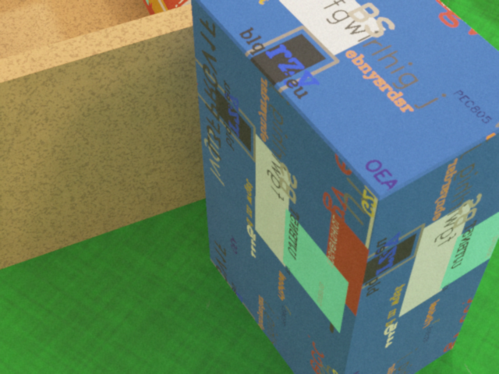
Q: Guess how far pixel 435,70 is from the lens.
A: 269 mm
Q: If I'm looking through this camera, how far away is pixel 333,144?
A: 252 mm
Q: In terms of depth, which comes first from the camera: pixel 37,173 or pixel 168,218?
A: pixel 37,173
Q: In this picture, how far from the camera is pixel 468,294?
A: 354 mm
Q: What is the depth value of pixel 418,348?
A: 366 mm
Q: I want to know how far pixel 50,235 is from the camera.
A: 421 mm
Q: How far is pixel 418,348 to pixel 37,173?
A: 181 mm
